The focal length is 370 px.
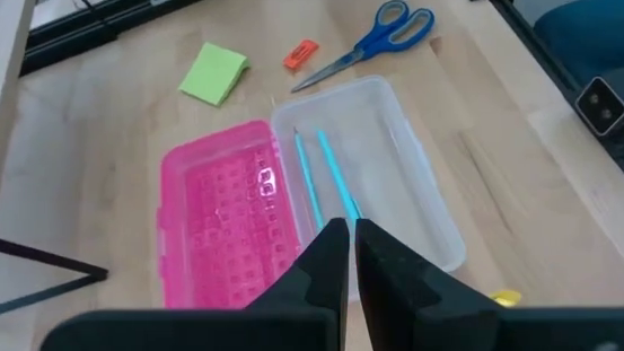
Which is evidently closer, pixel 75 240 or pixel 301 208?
pixel 301 208

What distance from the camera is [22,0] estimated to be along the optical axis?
1.377ft

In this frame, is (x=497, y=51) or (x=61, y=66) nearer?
(x=497, y=51)

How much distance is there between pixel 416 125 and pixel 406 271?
0.339 meters

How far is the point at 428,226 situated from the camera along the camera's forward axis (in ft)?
1.110

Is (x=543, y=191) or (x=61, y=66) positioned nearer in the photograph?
(x=543, y=191)

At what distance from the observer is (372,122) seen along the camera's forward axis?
40.3 cm

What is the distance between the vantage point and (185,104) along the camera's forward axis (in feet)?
1.606

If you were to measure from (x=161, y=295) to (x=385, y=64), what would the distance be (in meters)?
0.357

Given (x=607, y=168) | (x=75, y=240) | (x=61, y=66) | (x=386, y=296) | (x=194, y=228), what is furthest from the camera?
(x=61, y=66)

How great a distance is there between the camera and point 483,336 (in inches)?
1.54

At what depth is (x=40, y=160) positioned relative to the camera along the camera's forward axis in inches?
20.13

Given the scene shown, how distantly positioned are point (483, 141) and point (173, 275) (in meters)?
0.334

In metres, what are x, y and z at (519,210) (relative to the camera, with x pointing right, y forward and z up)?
(0.187, 0.324, -0.031)

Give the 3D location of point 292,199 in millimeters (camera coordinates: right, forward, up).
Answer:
(-18, 351, -23)

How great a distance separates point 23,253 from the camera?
314mm

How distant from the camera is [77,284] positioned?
16.04 inches

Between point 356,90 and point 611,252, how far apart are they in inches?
10.73

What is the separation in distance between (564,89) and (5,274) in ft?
2.169

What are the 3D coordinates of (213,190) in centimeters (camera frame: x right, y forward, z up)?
(-11.0, 41.3, -1.6)

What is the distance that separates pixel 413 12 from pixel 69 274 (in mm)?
510

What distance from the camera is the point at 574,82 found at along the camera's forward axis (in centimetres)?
36.5

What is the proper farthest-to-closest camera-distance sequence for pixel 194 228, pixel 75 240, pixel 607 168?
pixel 75 240, pixel 194 228, pixel 607 168
